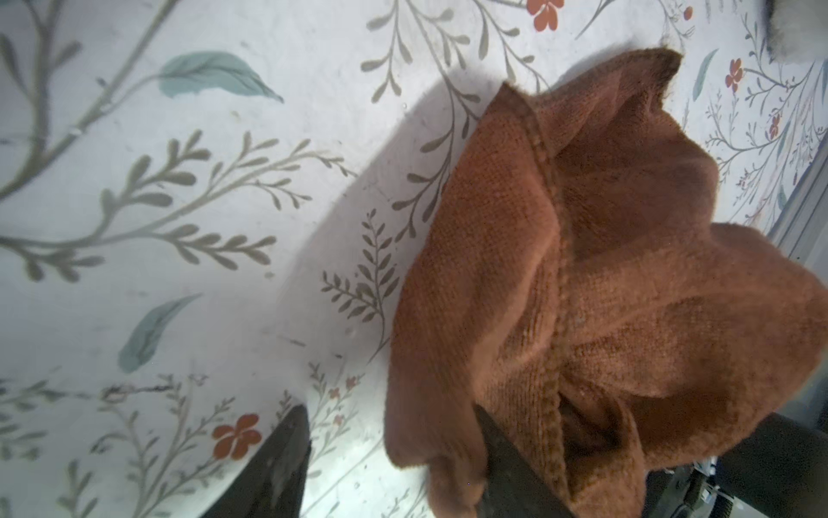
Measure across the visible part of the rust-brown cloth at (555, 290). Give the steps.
True size ≈ 13.8 cm
Opposite edges: (466, 147), (665, 466)
Size in pixels = sqrt((665 - 466)^2 + (466 - 147)^2) = 376 px
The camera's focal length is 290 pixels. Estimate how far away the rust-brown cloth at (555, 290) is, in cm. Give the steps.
Depth = focal length * true size / size in pixels = 290 * 13.8 / 376 = 10.6 cm
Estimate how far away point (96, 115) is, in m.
0.064
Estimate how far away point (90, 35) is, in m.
0.062
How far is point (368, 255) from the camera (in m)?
0.097
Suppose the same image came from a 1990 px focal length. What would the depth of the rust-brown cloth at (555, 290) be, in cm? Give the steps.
Depth = focal length * true size / size in pixels = 1990 * 13.8 / 376 = 73.0 cm
